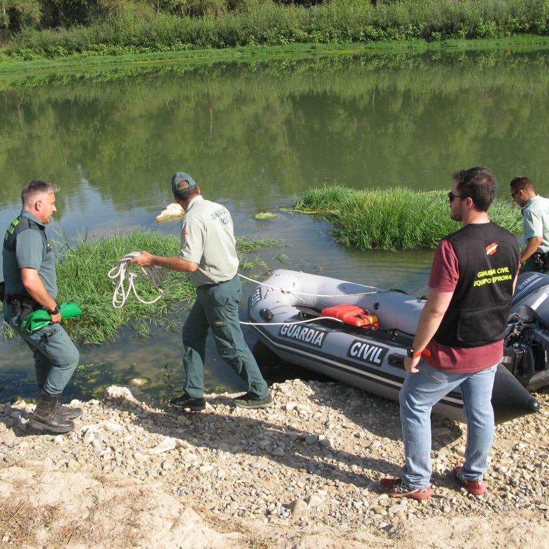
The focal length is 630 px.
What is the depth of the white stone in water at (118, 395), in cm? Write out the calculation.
Opposite edges: (104, 397), (137, 400)
Real size ≈ 24.9 cm
Apparent size = √((137 − 104)² + (400 − 397)²) = 33 px
Distance = focal length × real size ÷ apparent size = 630 × 24.9 ÷ 33 = 475.4 cm
